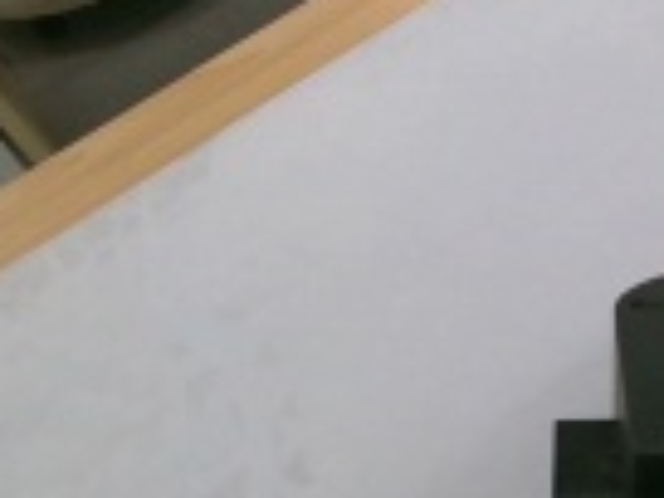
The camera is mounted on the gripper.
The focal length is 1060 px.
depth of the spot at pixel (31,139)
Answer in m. 1.482 metres.
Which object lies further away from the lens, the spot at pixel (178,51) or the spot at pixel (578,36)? The spot at pixel (178,51).
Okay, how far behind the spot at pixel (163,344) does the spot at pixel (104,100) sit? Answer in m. 1.395 metres.
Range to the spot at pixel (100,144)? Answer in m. 0.478 metres.
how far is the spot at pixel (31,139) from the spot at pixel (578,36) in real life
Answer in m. 1.205 metres.
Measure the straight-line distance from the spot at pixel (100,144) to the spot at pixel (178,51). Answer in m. 1.308 metres.
